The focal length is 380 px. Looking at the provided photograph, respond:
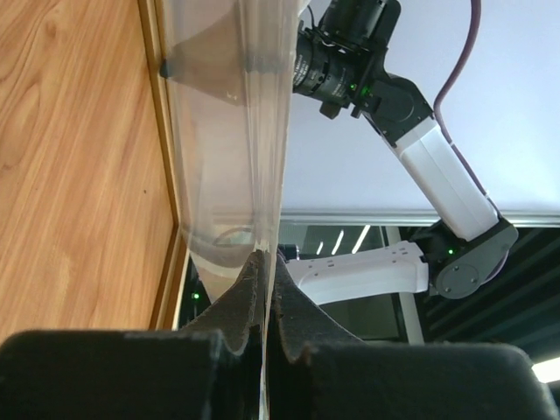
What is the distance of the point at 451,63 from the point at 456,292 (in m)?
0.346

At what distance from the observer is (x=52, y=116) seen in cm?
17.4

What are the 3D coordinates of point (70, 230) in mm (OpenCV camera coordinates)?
(-109, 11, 193)

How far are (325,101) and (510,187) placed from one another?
651 millimetres

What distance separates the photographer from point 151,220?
0.355 metres

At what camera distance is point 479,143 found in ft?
2.444

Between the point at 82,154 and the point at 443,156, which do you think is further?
the point at 443,156

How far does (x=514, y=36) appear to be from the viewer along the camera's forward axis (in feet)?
1.828

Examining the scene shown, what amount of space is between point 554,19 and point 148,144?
580mm

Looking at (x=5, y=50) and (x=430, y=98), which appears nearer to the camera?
(x=5, y=50)

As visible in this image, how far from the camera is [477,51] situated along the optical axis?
574 mm

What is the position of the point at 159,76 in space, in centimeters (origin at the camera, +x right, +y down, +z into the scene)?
(-11.2, -12.4, 34.8)

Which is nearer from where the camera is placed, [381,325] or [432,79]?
[432,79]

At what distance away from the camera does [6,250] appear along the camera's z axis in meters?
0.141

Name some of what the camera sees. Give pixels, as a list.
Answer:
- thin clear pane (241, 132)

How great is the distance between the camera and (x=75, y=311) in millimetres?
199

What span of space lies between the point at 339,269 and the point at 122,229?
34.5cm

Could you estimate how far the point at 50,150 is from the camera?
0.173m
